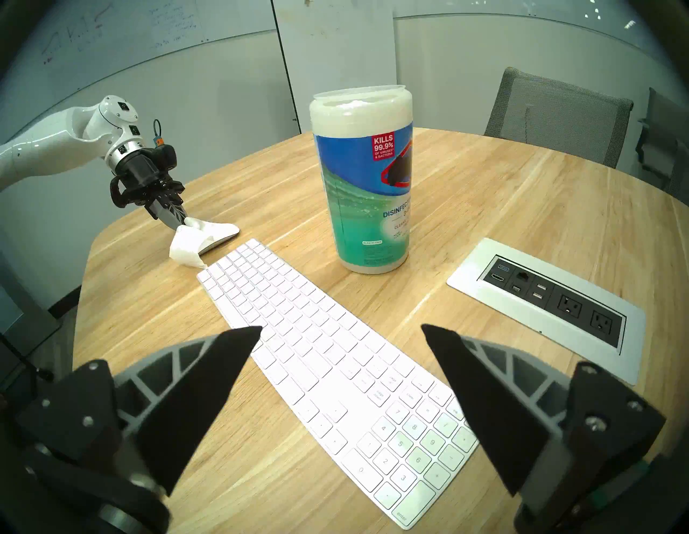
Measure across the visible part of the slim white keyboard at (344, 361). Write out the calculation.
Real size: about 11.4 cm
Edge pixels: (293, 411), (375, 332)
Size in pixels = sqrt((375 - 293)^2 + (411 - 332)^2) = 114 px
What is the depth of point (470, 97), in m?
2.083
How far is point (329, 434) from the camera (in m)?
0.216
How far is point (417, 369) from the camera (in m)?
0.245
